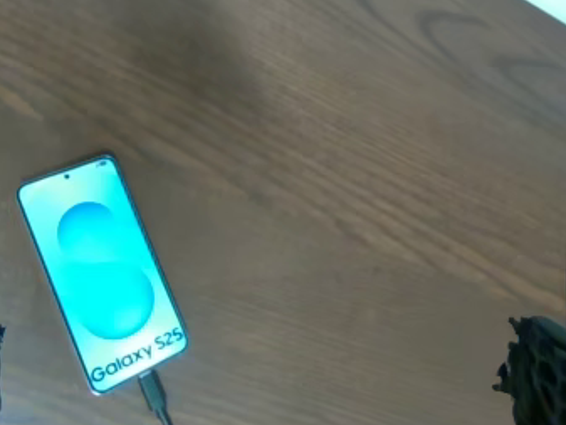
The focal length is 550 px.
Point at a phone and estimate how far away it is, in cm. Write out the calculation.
Pixel: (89, 237)
Edges: (64, 169), (143, 371)
Apparent size = √((143 - 64)² + (371 - 169)²) = 217 px
True size ≈ 14.4 cm
Depth = focal length · true size / apparent size = 550 · 14.4 / 217 = 36.5 cm
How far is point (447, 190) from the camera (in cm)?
51.2
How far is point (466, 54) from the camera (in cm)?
57.3
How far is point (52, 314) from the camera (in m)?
0.35
